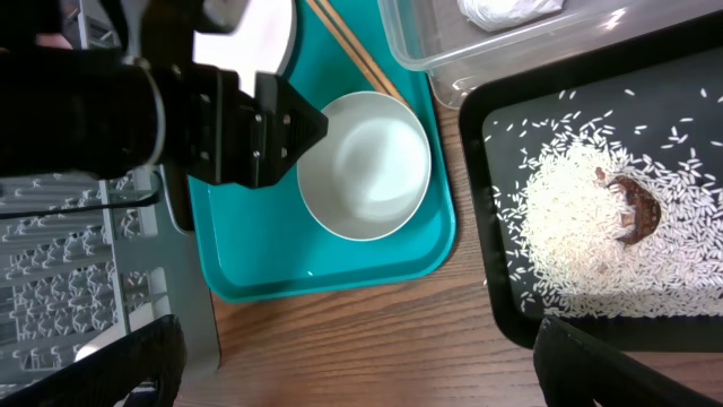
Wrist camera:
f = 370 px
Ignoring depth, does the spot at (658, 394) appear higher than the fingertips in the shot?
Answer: no
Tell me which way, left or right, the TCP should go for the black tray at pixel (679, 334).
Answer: right
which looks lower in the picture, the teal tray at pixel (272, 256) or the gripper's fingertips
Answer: the gripper's fingertips
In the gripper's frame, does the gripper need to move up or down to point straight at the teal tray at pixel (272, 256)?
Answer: down
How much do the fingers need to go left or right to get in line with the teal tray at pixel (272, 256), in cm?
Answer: 9.5 centimetres to the left
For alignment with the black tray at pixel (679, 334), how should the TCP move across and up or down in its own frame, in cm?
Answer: 20.5 centimetres to the right; 10.3 centimetres down
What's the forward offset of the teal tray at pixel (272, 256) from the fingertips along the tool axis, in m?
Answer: 0.268 metres
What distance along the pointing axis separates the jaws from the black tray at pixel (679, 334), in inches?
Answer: 4.2 inches
